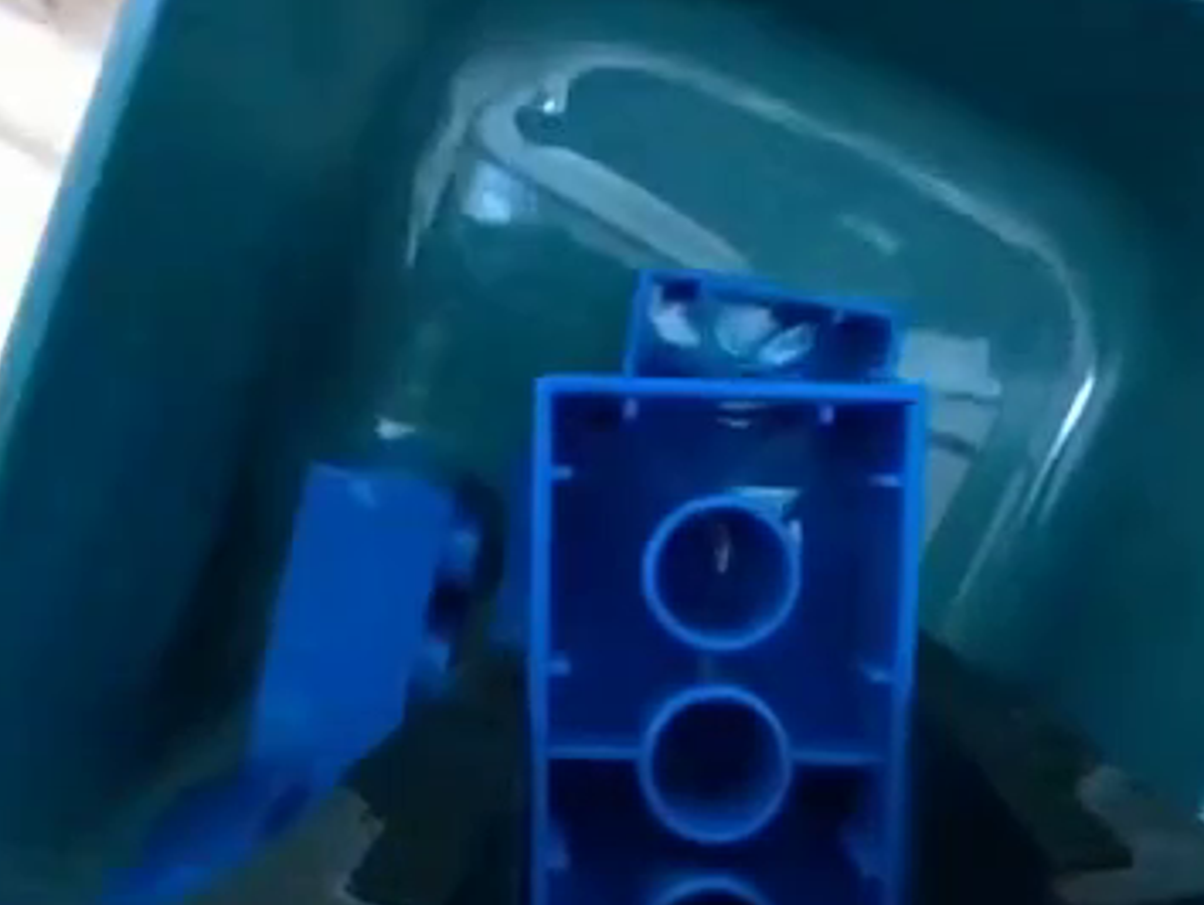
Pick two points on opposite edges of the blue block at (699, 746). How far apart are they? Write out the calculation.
True span: about 2.7 cm
Edge pixels: (536, 743), (903, 751)
Apparent span = sqrt((903 - 536)^2 + (751 - 743)^2) = 367 px
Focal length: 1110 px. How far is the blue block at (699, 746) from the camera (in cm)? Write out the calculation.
Distance = focal length * true span / apparent span = 1110 * 2.7 / 367 = 8.2 cm
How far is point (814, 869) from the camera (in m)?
0.08
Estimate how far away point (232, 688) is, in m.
0.17
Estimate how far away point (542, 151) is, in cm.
16.4
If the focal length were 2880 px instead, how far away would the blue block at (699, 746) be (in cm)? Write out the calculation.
Distance = focal length * true span / apparent span = 2880 * 2.7 / 367 = 21.2 cm
